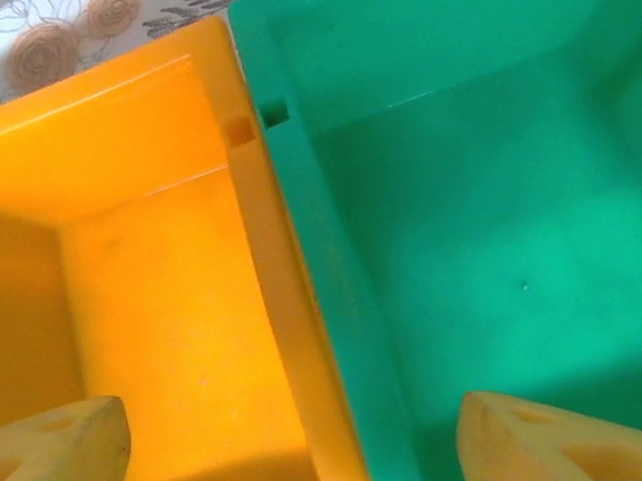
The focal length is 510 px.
Give the two-axis move, ignoring depth, that centers the gripper on the green plastic bin @ <476, 88>. Use centimetres. Count right and up as positive. (7.1, 3.6)
In the direction the gripper is pointing, how far off is the orange-yellow bin @ <56, 245>? Use centimetres. 12.1
How much lateral travel brings the tool tip in line with the orange-yellow bin @ <56, 245>? Use centimetres. Positive means right. -9.7
Along the direction of approach, how far does the green plastic bin @ <476, 88> lie ahead of the tips? Use centimetres. 12.5
